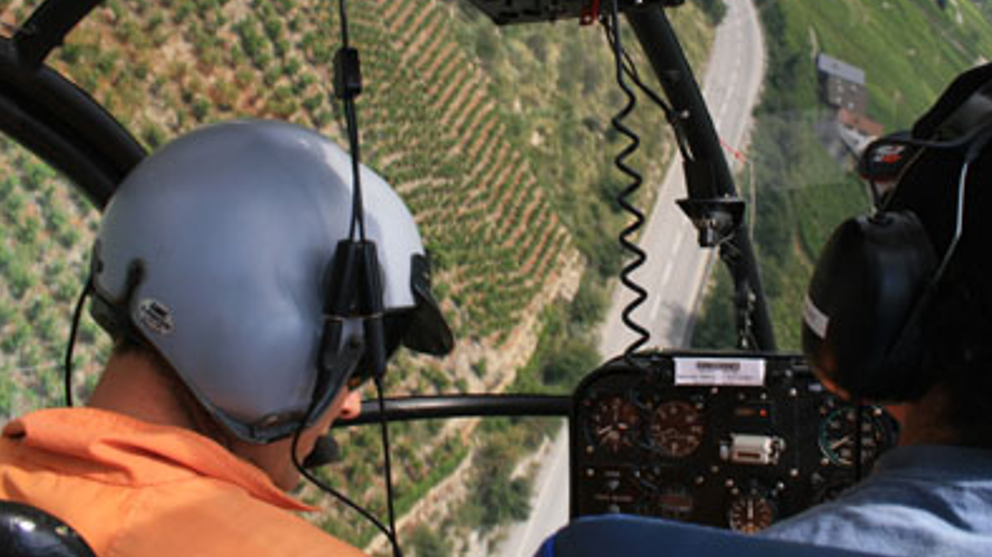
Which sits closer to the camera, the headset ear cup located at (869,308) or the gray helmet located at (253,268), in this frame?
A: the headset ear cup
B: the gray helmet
A: the headset ear cup
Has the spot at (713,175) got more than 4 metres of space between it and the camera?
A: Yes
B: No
B: No
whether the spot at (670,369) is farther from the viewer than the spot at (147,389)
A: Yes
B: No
A: Yes
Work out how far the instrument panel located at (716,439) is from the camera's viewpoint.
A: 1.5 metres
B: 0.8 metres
A: 1.5 metres
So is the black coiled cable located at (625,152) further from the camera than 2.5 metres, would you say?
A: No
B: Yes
A: No
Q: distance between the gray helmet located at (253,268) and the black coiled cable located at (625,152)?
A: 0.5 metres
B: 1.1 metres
A: 0.5 metres
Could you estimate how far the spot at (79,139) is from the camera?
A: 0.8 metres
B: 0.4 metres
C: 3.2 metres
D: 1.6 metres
D: 1.6 metres
